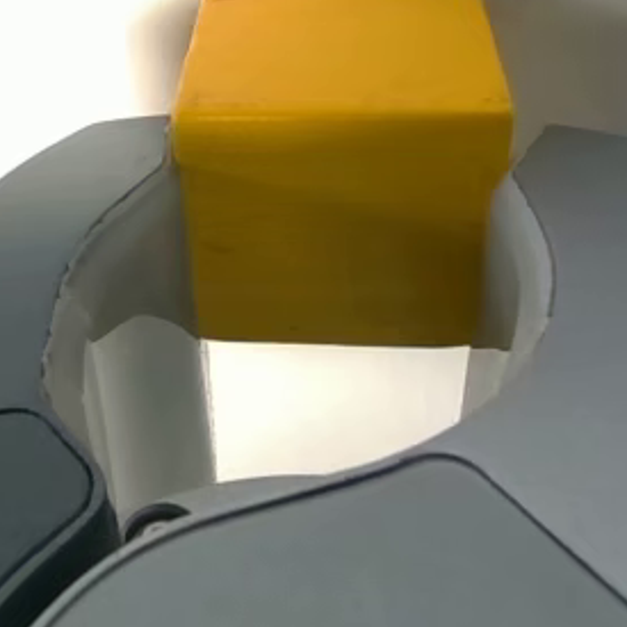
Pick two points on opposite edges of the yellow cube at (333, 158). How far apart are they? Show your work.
Actual span ≈ 3.8 cm
Edges: (172, 158), (509, 158)
Span in the image = 509 - 172 = 337 px
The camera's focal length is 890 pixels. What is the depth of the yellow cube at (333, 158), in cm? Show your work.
Depth = focal length * actual span / span in the image = 890 * 3.8 / 337 = 10.0 cm
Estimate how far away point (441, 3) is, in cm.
12.1
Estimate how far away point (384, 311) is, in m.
0.112
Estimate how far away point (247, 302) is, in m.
0.114
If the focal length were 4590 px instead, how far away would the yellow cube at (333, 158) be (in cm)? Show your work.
Depth = focal length * actual span / span in the image = 4590 * 3.8 / 337 = 51.8 cm
